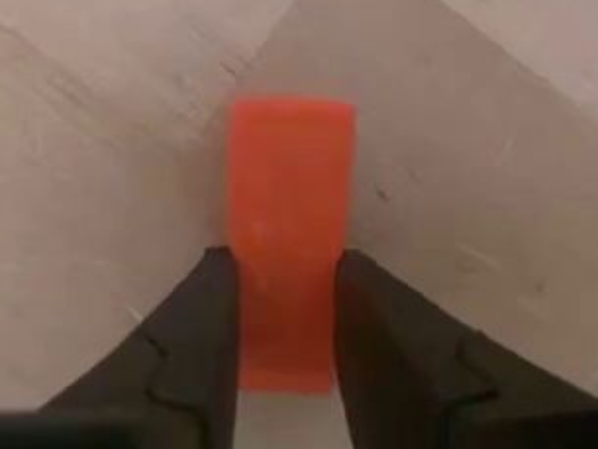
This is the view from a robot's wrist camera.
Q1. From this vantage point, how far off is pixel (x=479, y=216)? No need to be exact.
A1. About 104 mm.

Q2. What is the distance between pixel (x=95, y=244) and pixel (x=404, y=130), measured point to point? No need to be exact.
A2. They're about 51 mm apart.

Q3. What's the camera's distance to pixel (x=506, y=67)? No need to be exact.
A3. Somewhere near 101 mm.

